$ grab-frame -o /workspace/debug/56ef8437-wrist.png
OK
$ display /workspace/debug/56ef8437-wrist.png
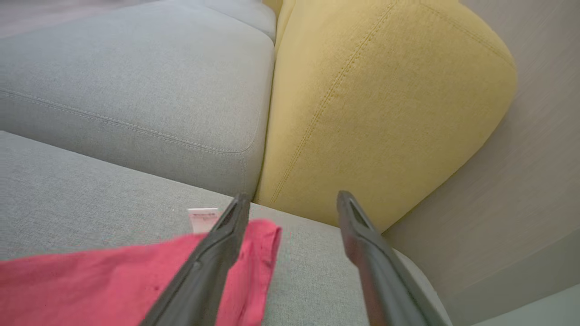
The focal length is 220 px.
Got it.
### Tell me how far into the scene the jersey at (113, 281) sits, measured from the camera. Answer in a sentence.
It's roughly 0.165 m from the lens.

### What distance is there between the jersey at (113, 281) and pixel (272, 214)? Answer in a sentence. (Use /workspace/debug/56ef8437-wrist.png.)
They're about 0.194 m apart.

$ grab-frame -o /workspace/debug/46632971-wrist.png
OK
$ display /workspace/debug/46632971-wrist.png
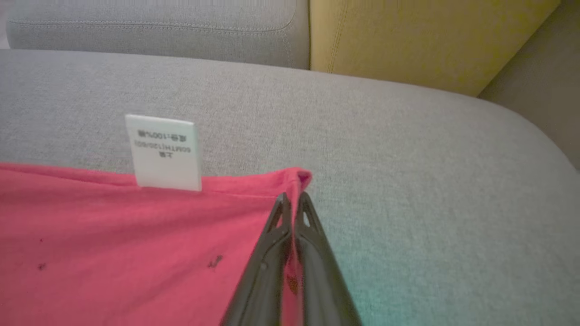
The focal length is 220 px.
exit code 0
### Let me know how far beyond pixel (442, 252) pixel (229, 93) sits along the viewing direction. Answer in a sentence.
It's 0.067 m deeper.

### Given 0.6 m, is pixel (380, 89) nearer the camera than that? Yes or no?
Yes.

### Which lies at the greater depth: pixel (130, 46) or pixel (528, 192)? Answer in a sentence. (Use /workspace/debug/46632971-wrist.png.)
Pixel (130, 46) is deeper.

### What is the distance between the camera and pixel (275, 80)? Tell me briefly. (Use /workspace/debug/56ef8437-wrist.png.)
Roughly 0.779 m from the viewpoint.

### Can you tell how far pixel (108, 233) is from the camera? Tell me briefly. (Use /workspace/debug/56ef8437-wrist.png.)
0.202 m from the camera.

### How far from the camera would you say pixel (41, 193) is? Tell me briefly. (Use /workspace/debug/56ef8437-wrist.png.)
Roughly 0.205 m from the viewpoint.

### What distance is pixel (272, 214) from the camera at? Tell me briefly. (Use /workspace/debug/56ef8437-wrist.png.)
0.324 m or so.

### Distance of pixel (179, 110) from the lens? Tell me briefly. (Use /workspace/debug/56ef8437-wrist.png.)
Roughly 0.418 m.

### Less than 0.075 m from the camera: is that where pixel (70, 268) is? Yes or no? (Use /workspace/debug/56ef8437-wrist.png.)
No.

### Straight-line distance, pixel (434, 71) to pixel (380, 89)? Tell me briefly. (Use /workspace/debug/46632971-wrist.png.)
About 0.167 m.

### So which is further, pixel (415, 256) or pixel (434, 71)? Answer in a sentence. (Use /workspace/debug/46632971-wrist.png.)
I think pixel (434, 71).

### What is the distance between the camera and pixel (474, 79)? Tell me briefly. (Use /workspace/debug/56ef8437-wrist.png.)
Somewhere near 0.281 m.

